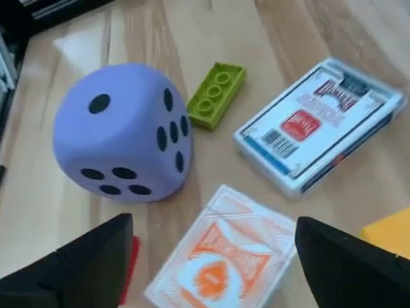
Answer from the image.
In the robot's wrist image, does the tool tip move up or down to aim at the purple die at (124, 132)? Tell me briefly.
Direction: up.

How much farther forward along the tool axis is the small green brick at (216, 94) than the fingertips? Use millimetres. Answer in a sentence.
It's 188 mm.

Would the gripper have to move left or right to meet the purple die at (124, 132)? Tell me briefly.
Should be left.

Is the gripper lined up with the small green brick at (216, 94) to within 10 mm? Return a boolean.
false

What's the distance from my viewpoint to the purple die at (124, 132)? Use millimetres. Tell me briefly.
Roughly 194 mm.

